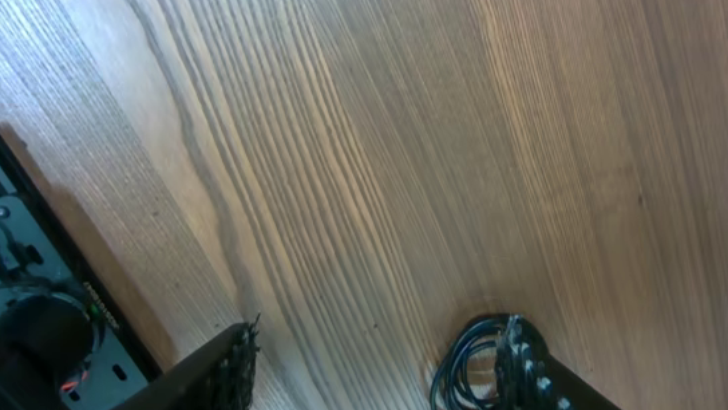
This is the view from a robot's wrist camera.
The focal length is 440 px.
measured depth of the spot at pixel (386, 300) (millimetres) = 389
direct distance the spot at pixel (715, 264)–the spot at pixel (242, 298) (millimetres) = 458
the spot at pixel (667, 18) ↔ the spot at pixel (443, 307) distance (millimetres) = 313
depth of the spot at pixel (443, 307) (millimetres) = 397
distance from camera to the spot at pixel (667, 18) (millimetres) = 346
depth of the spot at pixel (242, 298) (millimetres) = 374
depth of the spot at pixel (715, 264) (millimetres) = 419
